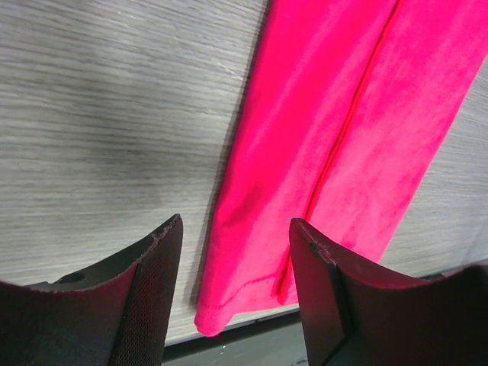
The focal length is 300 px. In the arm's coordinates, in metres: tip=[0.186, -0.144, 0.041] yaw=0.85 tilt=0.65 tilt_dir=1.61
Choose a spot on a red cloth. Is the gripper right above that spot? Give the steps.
Red cloth: at (361, 81)
Where the gripper would land: (213, 196)
Gap right in the picture ≈ 0.098 m
Gap up in the picture ≈ 0.060 m
Picture right, in the arm's axes = (cos(yaw), sin(yaw)) = (cos(0.85), sin(0.85)) = (0.660, 0.751)
Picture up, in the arm's axes = (-sin(yaw), cos(yaw)) = (-0.751, 0.660)
Move = gap right × picture right + gap up × picture up = 0.098 × (0.660, 0.751) + 0.060 × (-0.751, 0.660) = (0.020, 0.113) m
Goal = tip + move = (0.186, -0.144) + (0.020, 0.113) = (0.206, -0.031) m
Length of the move = √(0.020² + 0.113²) = 0.115 m
Lined up (within 0.02 m)? 0.115 ≥ 0.02, so no
